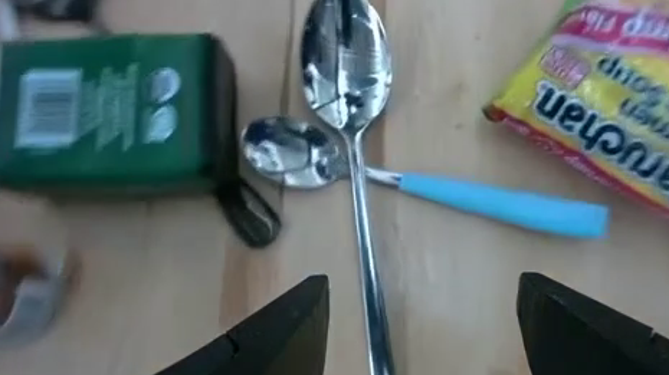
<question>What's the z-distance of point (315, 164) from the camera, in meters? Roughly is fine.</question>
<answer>approximately 0.20 meters</answer>
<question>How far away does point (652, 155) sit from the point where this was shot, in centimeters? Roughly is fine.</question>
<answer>approximately 17 centimeters</answer>
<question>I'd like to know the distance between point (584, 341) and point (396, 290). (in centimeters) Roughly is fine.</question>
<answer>approximately 12 centimeters</answer>
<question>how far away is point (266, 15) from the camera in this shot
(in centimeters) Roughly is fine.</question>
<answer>approximately 23 centimeters</answer>
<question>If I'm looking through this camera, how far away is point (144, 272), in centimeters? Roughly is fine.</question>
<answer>approximately 20 centimeters</answer>
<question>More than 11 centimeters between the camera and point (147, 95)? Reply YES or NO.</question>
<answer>YES</answer>
